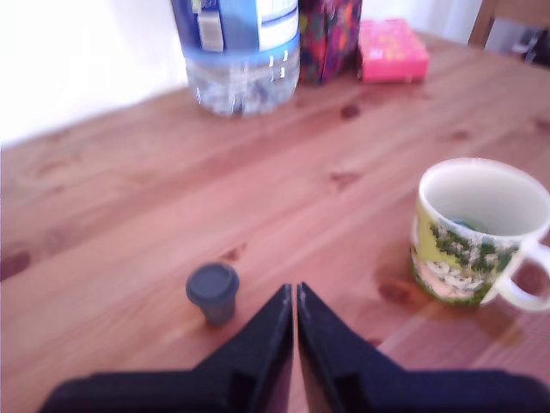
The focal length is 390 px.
- width of the black capsule in scene: 1.3 inches
